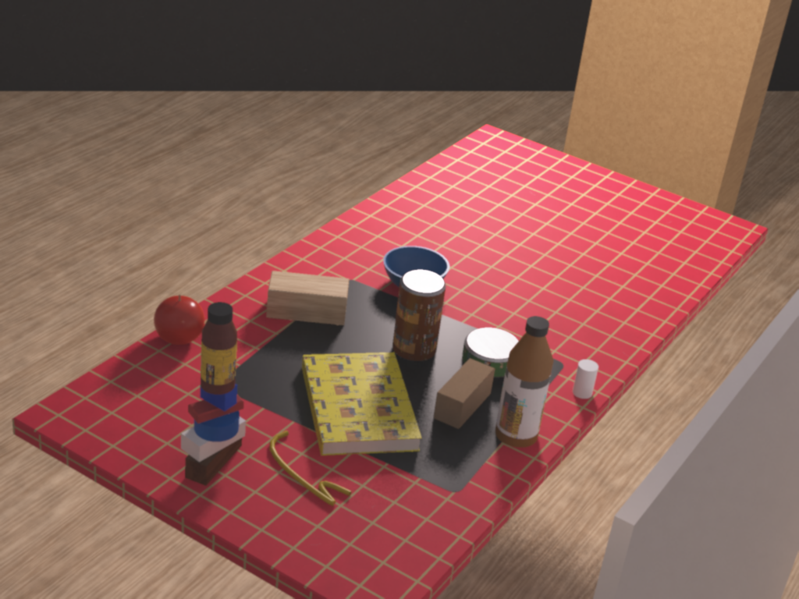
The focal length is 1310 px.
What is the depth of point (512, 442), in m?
1.777
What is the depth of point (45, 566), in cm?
264.9
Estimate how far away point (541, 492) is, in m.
2.997
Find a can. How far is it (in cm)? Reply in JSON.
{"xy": [418, 315], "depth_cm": 187.2}
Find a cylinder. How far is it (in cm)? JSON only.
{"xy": [585, 378], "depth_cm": 187.0}
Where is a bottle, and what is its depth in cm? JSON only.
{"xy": [218, 350], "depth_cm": 157.1}
